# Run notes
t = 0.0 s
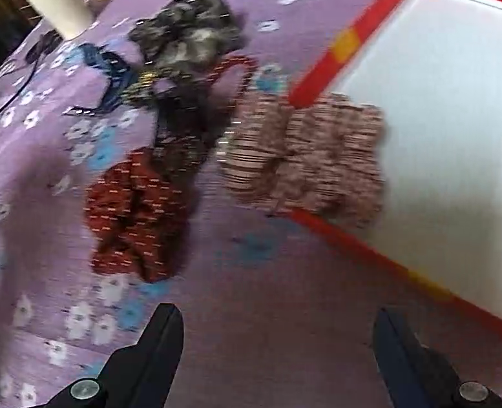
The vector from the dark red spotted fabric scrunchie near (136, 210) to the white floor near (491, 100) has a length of 24.3 centimeters.
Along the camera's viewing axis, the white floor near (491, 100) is 21.9 centimeters out.
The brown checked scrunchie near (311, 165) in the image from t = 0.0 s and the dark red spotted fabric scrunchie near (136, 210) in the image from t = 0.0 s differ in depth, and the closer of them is the brown checked scrunchie.
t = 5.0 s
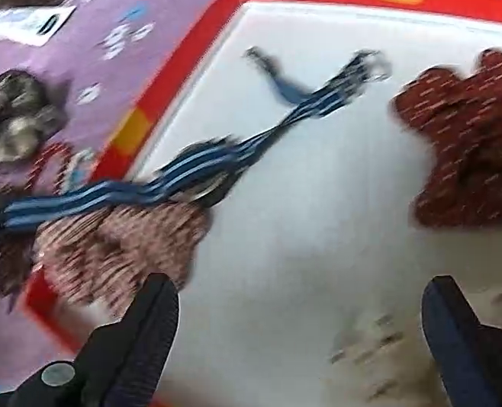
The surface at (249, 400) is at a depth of 20.2 centimeters.
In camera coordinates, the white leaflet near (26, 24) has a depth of 47.3 centimeters.
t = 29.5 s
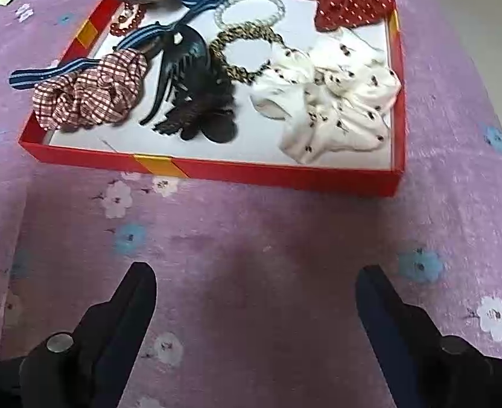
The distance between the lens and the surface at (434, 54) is 24.9 centimeters.
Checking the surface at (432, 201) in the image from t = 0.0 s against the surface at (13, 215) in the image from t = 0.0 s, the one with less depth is the surface at (432, 201) in the image from t = 0.0 s.
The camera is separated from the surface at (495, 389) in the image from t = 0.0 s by 14.8 centimeters.
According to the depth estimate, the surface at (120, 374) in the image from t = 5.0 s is 8.1 centimeters from the camera.
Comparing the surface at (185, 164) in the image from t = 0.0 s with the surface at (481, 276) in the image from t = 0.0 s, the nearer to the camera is the surface at (481, 276) in the image from t = 0.0 s.
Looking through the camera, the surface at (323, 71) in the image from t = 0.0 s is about 25.3 centimeters away.
